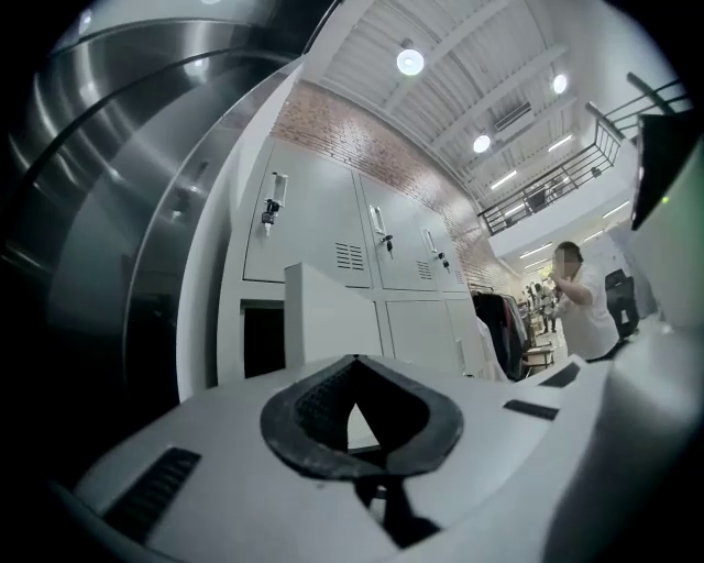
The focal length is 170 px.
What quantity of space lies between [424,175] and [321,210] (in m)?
2.958

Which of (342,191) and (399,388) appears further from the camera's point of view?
(342,191)

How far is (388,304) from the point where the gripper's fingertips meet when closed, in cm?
27.8

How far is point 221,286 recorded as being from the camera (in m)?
0.211

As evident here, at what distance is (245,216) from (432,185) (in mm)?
3161

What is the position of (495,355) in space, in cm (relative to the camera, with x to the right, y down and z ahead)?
(97.5, 52.6, 87.0)

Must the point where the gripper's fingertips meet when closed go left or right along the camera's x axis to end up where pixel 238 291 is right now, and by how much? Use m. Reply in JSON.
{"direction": "left", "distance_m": 0.182}

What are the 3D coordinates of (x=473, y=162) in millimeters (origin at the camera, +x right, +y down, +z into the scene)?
(3778, -3682, 3882)

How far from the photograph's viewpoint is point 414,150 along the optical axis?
2.964 meters

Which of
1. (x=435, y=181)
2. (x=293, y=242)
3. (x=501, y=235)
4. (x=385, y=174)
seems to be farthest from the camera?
(x=501, y=235)

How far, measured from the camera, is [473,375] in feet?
1.610

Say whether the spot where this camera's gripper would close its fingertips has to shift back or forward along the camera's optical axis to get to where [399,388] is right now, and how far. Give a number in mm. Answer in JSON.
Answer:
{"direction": "back", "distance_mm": 43}

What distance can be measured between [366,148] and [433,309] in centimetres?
197.1

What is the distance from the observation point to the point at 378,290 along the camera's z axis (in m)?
0.376

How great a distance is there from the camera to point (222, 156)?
15.1 cm

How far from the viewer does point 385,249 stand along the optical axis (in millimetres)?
443

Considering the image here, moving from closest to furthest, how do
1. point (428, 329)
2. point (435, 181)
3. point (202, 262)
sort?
point (202, 262) < point (428, 329) < point (435, 181)

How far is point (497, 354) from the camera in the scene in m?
0.909

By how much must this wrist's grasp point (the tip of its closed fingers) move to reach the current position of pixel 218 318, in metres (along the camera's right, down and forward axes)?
(-0.200, 0.003, 0.085)

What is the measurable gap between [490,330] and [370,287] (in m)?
1.226

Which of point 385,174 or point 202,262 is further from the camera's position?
point 385,174

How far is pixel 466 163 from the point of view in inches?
154.74

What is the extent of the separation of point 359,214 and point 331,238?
0.435ft

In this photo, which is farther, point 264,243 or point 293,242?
point 293,242

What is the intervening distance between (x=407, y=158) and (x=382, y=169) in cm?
126.5

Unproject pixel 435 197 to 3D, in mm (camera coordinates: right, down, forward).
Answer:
(1282, -1284, 2294)

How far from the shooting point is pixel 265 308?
24.7 centimetres
